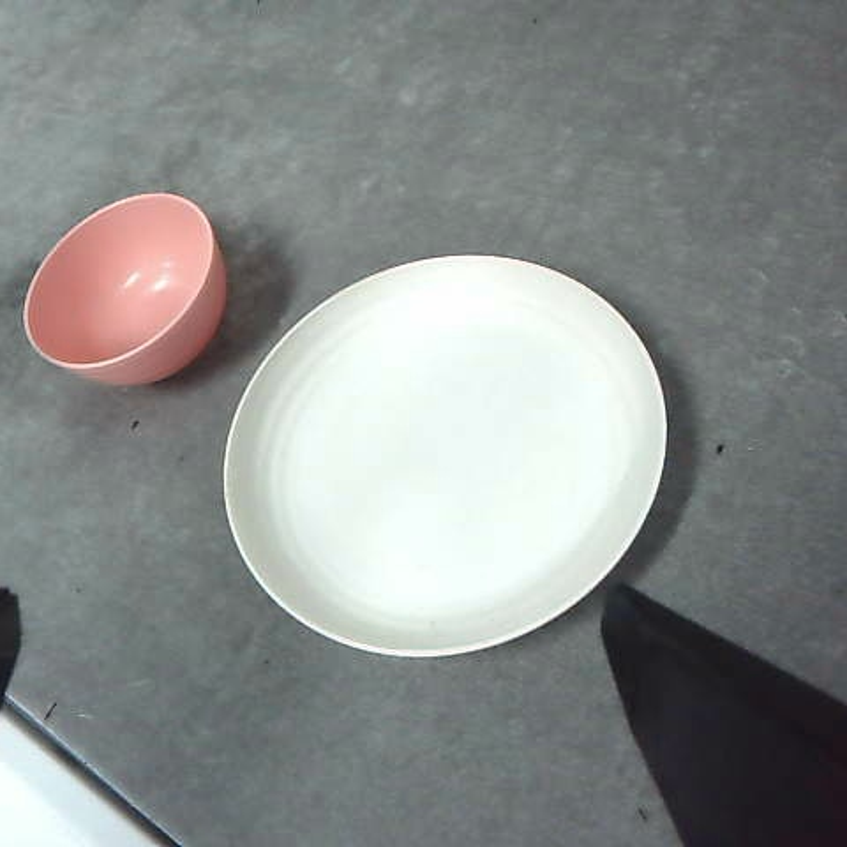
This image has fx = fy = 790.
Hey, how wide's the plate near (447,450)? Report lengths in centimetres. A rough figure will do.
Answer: 20 cm.
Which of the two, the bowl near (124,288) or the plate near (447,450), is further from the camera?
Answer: The bowl.
